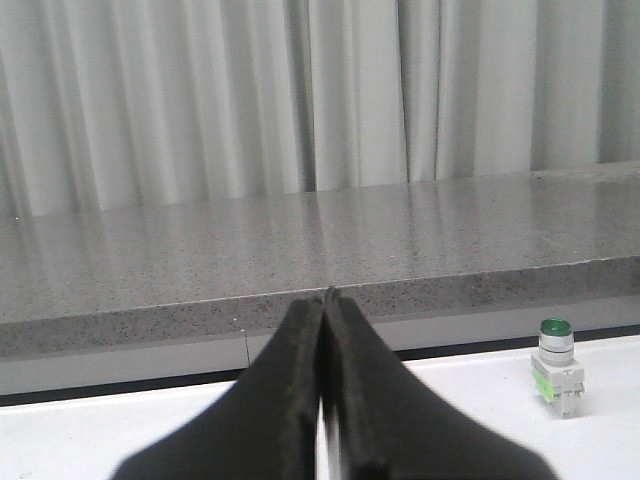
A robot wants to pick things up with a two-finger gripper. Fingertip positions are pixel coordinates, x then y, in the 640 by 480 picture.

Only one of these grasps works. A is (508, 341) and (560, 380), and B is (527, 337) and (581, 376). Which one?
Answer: B

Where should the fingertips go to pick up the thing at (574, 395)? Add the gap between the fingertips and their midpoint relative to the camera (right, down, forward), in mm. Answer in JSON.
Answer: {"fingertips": [[519, 355], [591, 352]], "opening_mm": 60, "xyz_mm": [206, 120, 434]}

